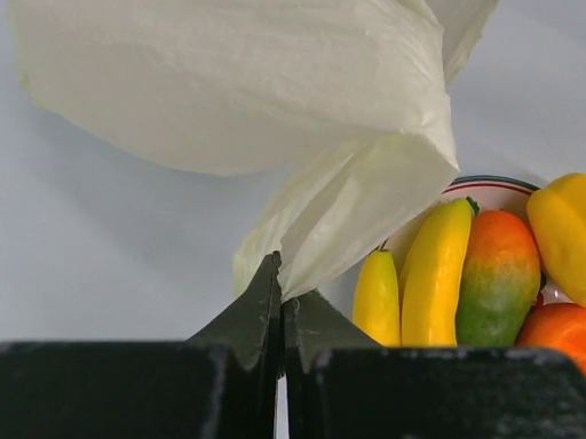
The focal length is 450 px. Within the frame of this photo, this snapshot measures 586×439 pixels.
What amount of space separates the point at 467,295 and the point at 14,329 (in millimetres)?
355

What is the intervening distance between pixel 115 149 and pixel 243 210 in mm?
120

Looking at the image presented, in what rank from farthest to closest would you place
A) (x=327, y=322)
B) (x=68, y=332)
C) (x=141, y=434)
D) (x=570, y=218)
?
(x=68, y=332) → (x=570, y=218) → (x=327, y=322) → (x=141, y=434)

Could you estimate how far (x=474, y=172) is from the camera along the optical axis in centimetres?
36.9

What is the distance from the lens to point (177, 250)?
0.363m

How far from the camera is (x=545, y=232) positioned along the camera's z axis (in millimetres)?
311

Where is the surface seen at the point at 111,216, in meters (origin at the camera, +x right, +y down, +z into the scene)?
(-0.151, -0.003, 0.364)

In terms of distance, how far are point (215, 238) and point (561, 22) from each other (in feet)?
1.145

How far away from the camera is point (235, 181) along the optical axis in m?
0.366

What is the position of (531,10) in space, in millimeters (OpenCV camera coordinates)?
(206, -181, 378)

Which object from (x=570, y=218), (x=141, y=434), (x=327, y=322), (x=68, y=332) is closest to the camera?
(x=141, y=434)

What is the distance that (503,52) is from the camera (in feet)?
1.231

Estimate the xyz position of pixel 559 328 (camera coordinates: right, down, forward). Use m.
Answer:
(0.183, 0.075, 0.306)

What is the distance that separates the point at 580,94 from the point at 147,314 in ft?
1.341

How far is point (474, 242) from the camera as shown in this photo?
0.313 m

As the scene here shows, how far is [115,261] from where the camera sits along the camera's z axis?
0.362 m

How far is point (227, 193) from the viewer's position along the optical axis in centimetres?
36.6

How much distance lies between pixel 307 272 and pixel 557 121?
352 millimetres

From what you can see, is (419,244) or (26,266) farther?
(26,266)

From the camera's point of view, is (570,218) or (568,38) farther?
(568,38)

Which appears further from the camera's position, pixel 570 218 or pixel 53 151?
pixel 53 151

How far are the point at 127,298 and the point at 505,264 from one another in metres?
0.289

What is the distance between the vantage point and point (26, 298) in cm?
35.9
